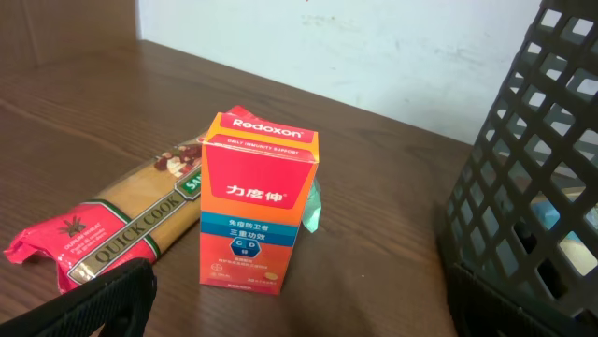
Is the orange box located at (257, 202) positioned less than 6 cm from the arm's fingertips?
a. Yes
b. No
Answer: b
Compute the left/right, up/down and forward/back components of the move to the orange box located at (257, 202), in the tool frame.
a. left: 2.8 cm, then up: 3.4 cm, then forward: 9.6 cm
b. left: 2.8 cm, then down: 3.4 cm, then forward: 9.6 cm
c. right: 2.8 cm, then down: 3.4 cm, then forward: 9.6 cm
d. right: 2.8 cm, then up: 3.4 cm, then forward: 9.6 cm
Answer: b
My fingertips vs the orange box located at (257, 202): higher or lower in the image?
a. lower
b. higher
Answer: a
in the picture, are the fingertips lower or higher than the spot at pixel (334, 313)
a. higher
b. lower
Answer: a
